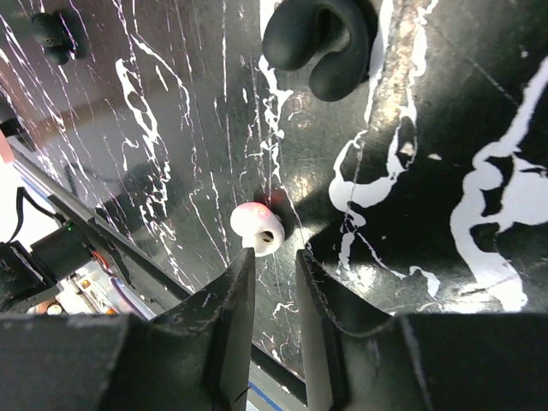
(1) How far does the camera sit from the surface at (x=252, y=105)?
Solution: The surface at (x=252, y=105) sits 11.9 cm from the camera.
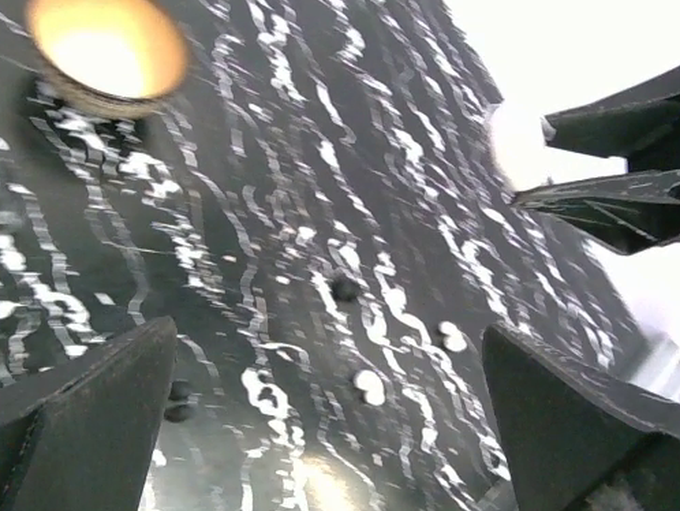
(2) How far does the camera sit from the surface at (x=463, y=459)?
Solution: The surface at (x=463, y=459) sits 48.2 cm from the camera.
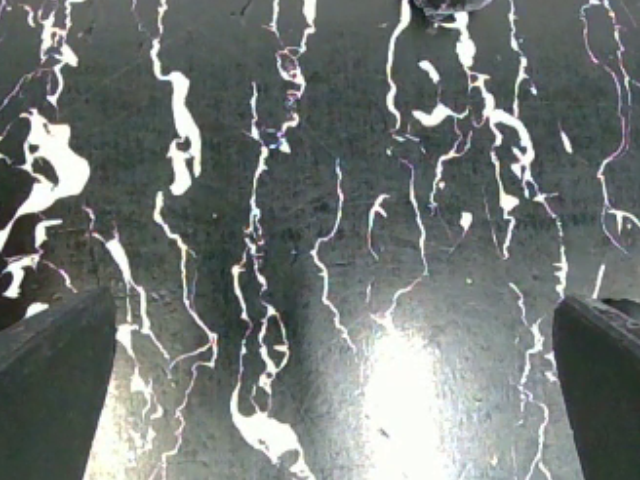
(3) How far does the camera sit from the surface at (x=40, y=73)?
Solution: The surface at (x=40, y=73) sits 31.5 cm from the camera.
